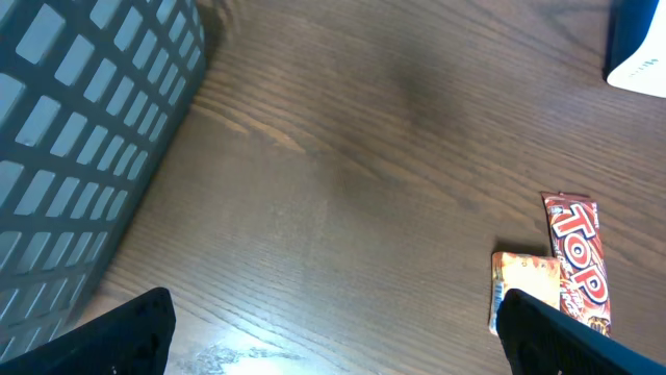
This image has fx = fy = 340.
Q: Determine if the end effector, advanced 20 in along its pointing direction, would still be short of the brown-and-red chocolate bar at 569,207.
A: No.
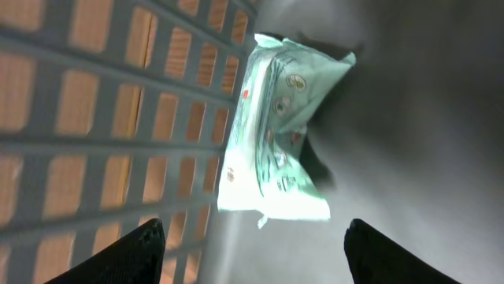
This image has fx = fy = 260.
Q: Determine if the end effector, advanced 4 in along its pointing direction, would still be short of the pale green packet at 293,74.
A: No.
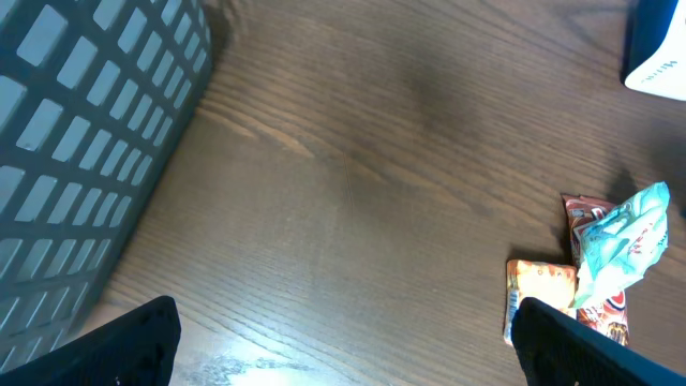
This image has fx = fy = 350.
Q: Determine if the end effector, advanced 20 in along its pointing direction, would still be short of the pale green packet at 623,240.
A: No.
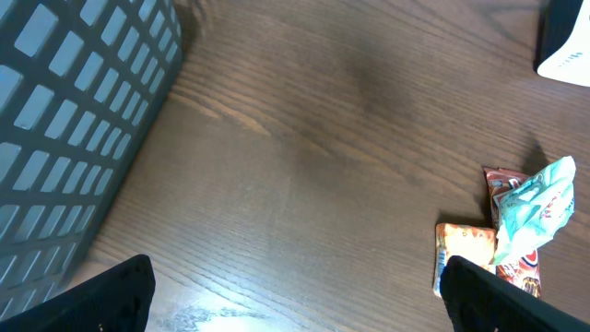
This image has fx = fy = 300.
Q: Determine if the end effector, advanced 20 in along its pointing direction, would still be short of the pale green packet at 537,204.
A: No.
